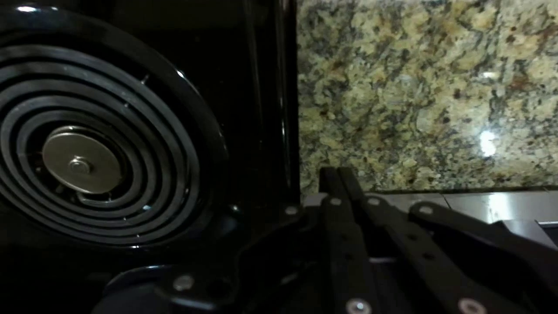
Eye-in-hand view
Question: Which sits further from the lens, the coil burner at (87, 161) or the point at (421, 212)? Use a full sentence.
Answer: Between the point at (421, 212) and the coil burner at (87, 161), the one lying at greater depth is the coil burner at (87, 161).

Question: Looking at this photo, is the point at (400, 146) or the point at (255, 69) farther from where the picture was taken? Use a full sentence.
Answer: Between the point at (400, 146) and the point at (255, 69), the object deeper in the scene is the point at (400, 146).

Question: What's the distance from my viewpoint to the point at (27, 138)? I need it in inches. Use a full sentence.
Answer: From where the picture was taken, the point at (27, 138) is about 9.5 inches away.

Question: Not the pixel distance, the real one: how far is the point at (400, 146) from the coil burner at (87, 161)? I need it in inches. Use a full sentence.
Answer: distance from the point at (400, 146) to the coil burner at (87, 161) is roughly 10.9 inches

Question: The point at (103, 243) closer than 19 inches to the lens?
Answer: Yes

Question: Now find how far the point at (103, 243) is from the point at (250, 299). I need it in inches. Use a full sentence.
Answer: The real-world distance between the point at (250, 299) and the point at (103, 243) is approximately 10.8 inches.

